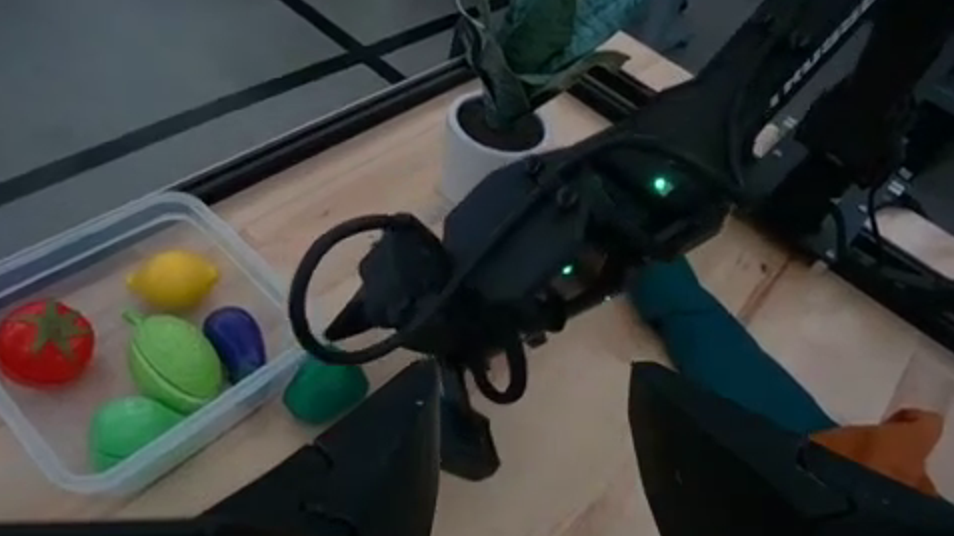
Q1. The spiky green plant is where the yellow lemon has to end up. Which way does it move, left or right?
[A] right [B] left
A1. [A] right

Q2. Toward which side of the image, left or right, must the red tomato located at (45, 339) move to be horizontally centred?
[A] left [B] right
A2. [B] right

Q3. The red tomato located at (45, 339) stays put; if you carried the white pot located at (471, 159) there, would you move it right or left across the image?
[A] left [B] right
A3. [A] left

